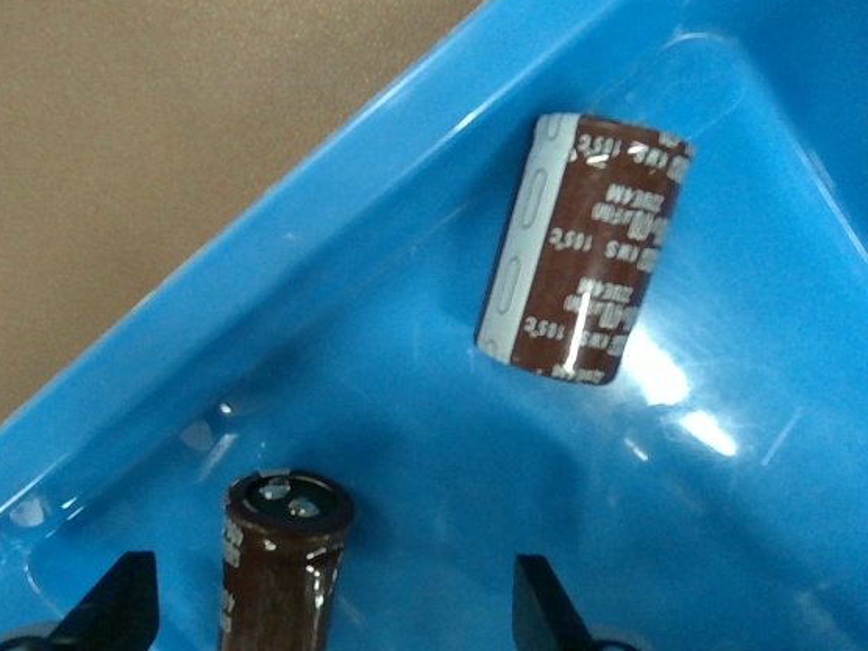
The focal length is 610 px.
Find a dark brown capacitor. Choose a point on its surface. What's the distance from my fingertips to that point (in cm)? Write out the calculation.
Where the fingertips would meet: at (335, 586), depth ≈ 16.4 cm
Dark brown capacitor: at (286, 523), depth ≈ 12.9 cm
Ahead = object depth − fingertip depth = 12.9 − 16.4 = -3.5 cm
Right of the fingertips ≈ -0.8 cm
Down from the fingertips ≈ -2.7 cm
Straight-line distance = √(ahead² + right² + down²) = √((-3.5)² + (-0.8)² + (-2.7)²) = 4.5 cm
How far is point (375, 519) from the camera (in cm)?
15.1
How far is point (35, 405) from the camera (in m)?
0.118
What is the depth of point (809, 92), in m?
0.117
